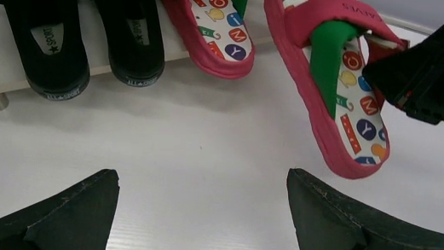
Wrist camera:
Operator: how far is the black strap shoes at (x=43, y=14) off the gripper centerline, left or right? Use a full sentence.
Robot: The lateral move that lines the hand up with the black strap shoes at (x=43, y=14) is 18.4 cm to the left.
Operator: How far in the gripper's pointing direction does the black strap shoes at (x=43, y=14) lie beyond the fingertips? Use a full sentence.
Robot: The approach-axis offset between the TCP and the black strap shoes at (x=43, y=14) is 25.7 cm.
